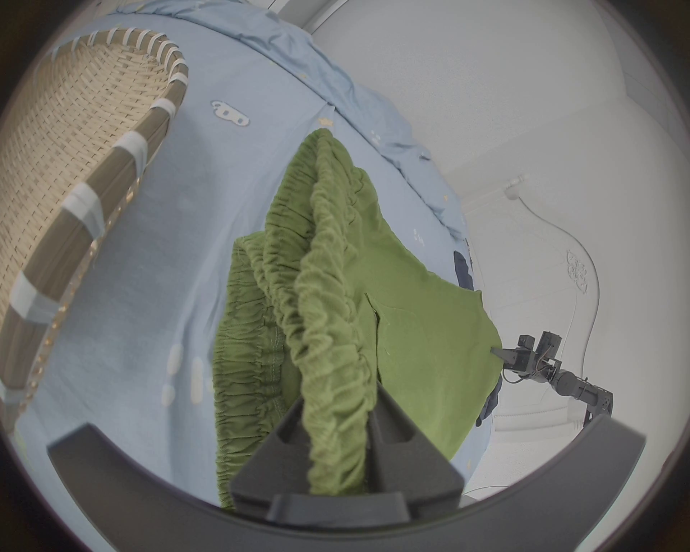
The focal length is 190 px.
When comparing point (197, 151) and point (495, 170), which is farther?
point (495, 170)

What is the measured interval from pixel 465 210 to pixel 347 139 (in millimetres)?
1181

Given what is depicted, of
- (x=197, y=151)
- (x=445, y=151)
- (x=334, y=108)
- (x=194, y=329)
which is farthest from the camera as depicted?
(x=445, y=151)

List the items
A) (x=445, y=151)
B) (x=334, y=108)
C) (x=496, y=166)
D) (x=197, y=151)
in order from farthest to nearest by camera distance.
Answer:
(x=445, y=151), (x=496, y=166), (x=334, y=108), (x=197, y=151)

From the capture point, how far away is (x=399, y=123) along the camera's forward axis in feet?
1.668

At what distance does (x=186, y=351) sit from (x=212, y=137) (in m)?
0.178

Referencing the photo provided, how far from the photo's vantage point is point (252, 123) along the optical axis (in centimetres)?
16.1

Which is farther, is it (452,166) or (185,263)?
(452,166)

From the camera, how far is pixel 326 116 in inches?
11.38

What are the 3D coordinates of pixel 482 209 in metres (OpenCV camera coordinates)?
(0.912, -0.441, 1.020)

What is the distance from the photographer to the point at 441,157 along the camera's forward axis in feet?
4.362

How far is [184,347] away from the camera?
78 millimetres

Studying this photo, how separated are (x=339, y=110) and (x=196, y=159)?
38.2 centimetres

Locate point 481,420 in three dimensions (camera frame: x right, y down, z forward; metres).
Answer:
(0.427, 0.454, 0.408)

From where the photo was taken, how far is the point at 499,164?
40.68 inches

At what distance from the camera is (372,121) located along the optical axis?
1.265ft

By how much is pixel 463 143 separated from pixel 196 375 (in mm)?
1907

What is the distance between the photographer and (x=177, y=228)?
93 mm

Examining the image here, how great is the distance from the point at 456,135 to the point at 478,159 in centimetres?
29.5

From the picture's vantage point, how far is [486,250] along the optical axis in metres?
0.937

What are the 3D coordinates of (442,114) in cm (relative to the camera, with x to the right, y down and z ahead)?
(72.4, -120.1, 101.0)

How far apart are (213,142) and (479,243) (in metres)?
1.279

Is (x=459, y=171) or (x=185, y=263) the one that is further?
(x=459, y=171)
